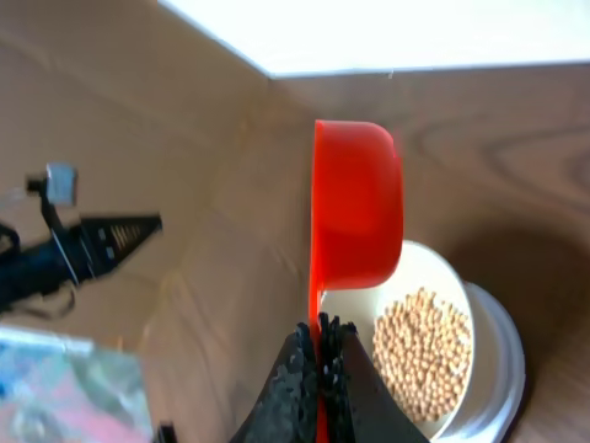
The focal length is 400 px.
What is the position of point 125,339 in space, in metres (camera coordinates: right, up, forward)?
(-0.446, -0.311, 1.071)

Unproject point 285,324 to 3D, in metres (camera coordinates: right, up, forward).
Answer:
(-0.013, -0.152, 0.593)

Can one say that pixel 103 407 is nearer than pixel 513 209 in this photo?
No

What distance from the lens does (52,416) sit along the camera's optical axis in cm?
105.1

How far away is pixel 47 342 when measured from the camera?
99.3 cm

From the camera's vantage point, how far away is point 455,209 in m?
0.427

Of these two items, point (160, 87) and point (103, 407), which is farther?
point (103, 407)

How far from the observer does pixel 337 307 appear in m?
0.391

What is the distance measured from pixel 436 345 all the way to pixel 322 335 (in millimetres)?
290

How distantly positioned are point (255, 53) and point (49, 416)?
1047mm

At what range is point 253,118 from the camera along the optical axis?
1010 millimetres

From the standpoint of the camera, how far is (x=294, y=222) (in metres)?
0.680

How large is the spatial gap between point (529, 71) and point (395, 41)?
0.178m

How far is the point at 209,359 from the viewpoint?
73.9cm

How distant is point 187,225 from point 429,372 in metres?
0.816

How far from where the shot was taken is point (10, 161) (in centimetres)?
84.6

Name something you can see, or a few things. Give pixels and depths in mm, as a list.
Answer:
- round red plastic scoop [354,215]: 92 mm

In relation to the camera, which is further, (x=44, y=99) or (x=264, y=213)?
(x=44, y=99)
